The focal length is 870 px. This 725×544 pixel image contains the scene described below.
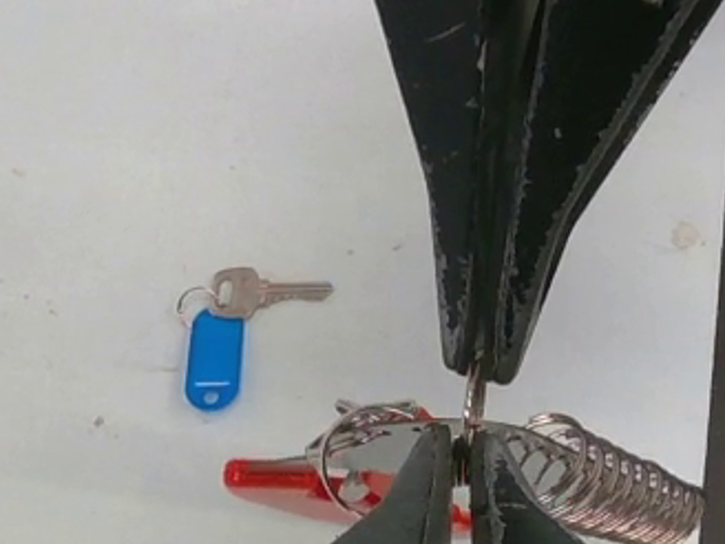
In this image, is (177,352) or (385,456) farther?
(177,352)

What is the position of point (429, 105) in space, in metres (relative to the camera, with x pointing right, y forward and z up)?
(0.009, 0.113, 0.021)

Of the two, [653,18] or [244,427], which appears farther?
[244,427]

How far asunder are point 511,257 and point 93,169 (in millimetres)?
335

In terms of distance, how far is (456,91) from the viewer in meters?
0.111

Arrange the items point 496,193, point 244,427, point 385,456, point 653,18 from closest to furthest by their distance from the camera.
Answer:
point 653,18, point 496,193, point 385,456, point 244,427

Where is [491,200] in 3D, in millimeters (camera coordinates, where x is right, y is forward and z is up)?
(18, 122, 10)

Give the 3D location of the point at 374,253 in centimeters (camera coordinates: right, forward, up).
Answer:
(0.6, 37.5, 0.8)

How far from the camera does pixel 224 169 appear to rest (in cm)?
40.8

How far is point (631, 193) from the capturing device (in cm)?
36.2

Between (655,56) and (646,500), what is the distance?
0.134 metres

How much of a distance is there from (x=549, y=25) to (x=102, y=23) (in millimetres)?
398

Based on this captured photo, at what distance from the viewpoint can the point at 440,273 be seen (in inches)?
5.21

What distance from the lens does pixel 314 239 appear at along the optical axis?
1.258ft

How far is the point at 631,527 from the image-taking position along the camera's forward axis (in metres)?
0.207

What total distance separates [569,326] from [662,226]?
0.193 ft

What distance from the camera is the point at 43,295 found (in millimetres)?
402

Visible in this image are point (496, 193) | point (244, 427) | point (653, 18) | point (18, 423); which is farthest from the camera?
point (18, 423)

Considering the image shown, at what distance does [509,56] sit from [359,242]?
27.1 cm

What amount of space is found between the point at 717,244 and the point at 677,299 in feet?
0.099

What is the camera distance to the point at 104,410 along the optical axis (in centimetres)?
37.3

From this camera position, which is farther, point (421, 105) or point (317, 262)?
point (317, 262)

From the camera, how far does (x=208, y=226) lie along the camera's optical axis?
398 mm
